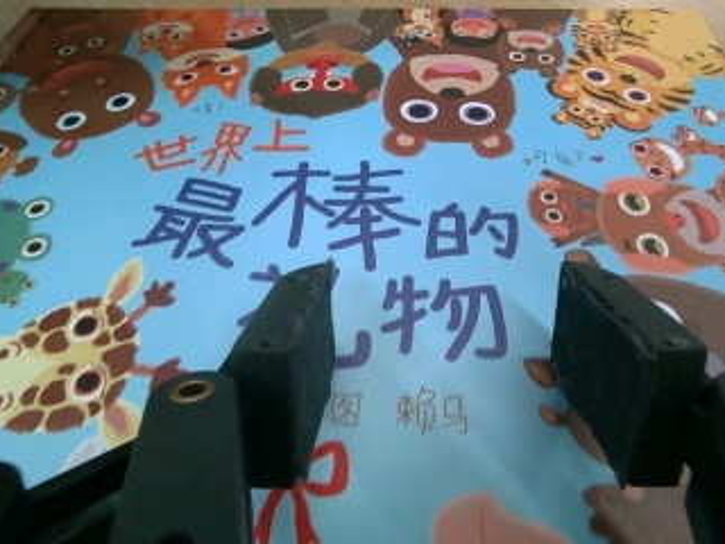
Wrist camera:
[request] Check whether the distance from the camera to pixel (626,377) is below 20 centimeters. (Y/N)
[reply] Y
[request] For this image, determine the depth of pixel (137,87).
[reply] 17.3 centimeters
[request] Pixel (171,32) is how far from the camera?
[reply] 19.2 centimeters
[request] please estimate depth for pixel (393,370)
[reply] 10.7 centimeters
